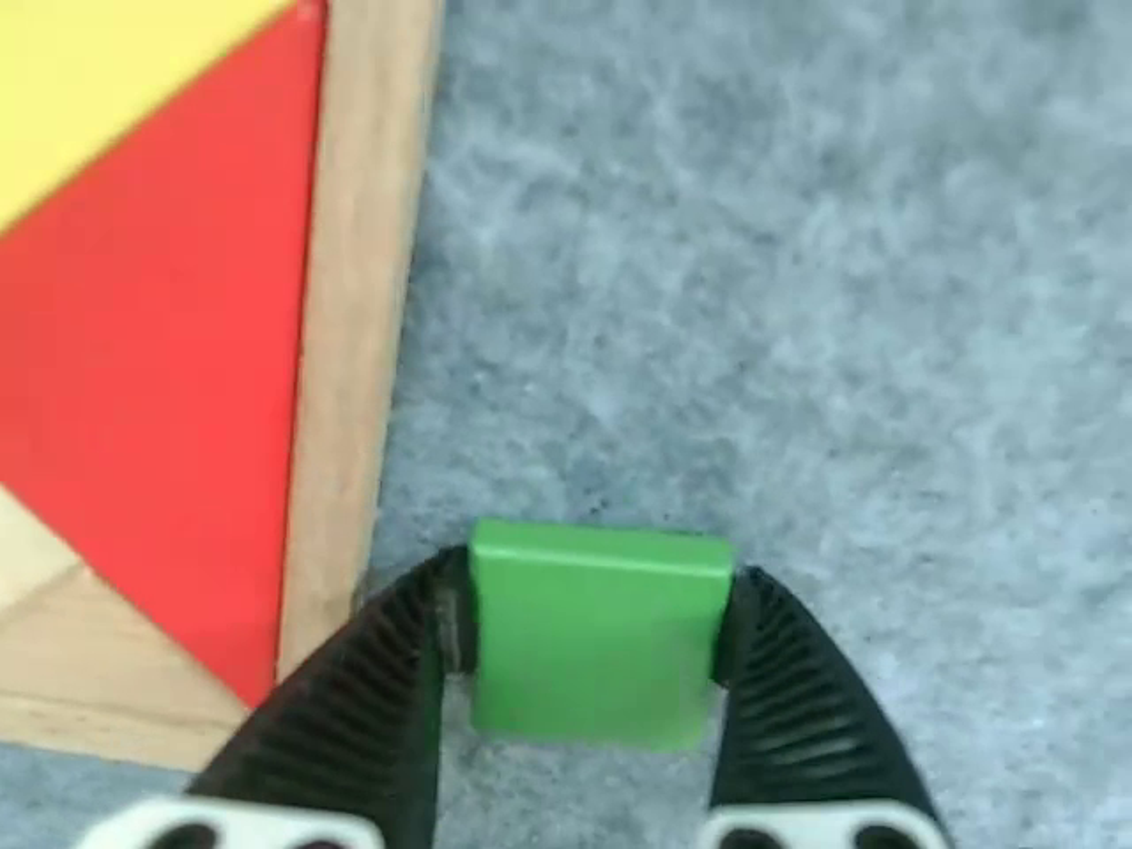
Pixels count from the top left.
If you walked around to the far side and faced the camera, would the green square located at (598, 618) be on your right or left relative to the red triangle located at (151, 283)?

Left.

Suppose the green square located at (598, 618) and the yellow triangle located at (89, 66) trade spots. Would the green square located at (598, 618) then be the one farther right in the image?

No.

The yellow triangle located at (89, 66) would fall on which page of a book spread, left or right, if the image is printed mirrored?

Right.

